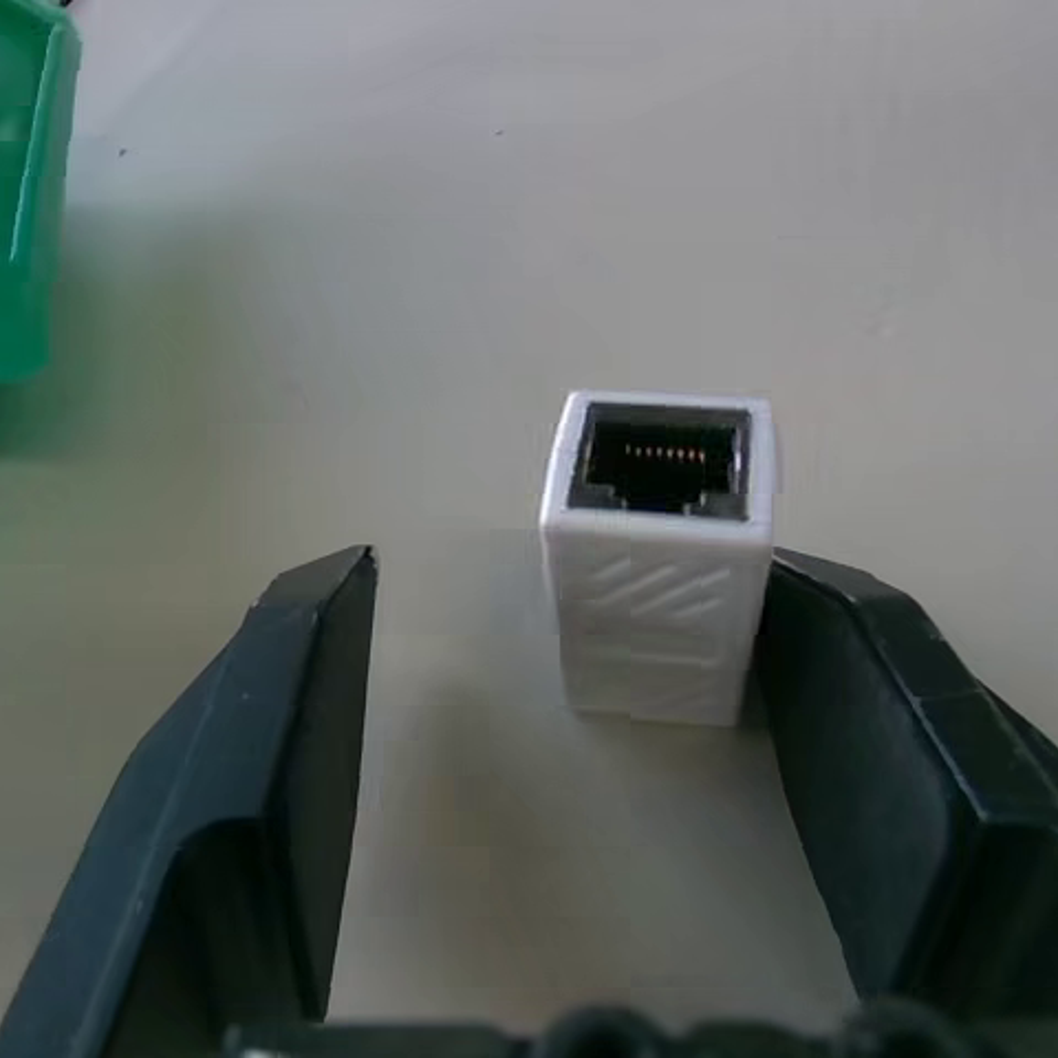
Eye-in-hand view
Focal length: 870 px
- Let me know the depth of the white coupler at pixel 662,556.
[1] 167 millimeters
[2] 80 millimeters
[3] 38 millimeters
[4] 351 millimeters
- 2
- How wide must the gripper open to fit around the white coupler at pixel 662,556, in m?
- 0.021 meters
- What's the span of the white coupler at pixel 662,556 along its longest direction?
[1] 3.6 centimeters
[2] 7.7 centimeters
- 1
